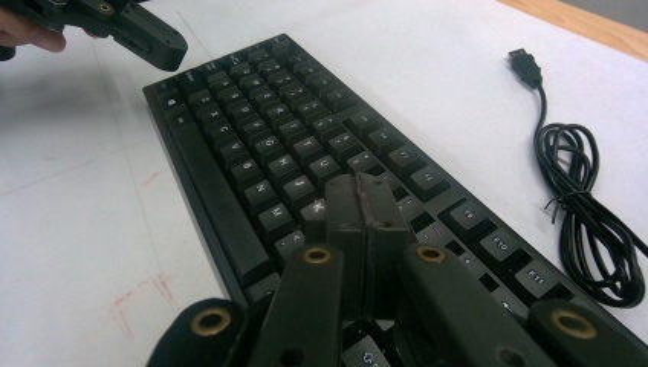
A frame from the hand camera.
[request] Need depth of point 66,324 from the camera.
A: 16 cm B: 24 cm C: 54 cm D: 36 cm
[reply] A
[request] What's the front-to-back distance from point 413,286 to point 200,266, relative to the camera?
A: 11 cm B: 5 cm
[reply] A
[request] Is point 315,179 nearer the camera than point 483,19 is?
A: Yes B: No
[reply] A
[request] Work out how far point 16,233 is from the camera's viewpoint.
A: 19 cm B: 62 cm C: 34 cm
[reply] A
[request] How far away from the viewer does point 396,158 sit?
A: 74 cm B: 37 cm C: 9 cm D: 18 cm
[reply] D
[request] dist point 413,286 to point 200,266?
A: 14 cm B: 27 cm
[reply] A
[request] How distant is point 396,158 from point 483,19?
A: 17 cm B: 24 cm
[reply] B
